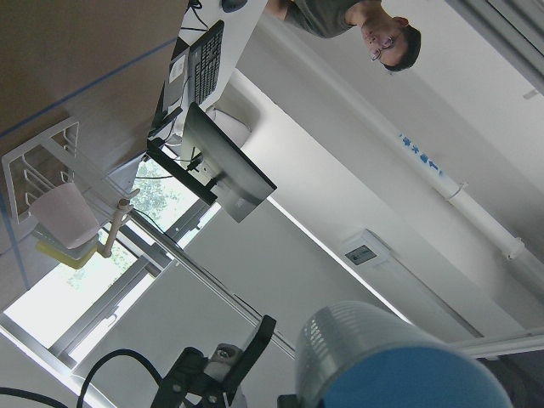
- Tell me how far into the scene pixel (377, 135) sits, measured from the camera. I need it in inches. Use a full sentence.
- The camera sees pixel (377, 135) at a depth of 99.8 inches.
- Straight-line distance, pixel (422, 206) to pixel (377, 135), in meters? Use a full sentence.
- In the real scene, pixel (422, 206) and pixel (377, 135) are separated by 0.529 meters, point to point.
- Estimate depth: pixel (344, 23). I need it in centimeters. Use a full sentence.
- Pixel (344, 23) appears at a camera distance of 172.2 centimeters.
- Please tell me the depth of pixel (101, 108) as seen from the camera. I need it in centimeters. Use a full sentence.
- The distance between the lens and pixel (101, 108) is 72.2 centimeters.
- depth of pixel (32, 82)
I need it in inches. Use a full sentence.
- The distance from the camera to pixel (32, 82) is 20.3 inches.
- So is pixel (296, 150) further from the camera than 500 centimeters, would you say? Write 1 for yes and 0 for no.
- 0
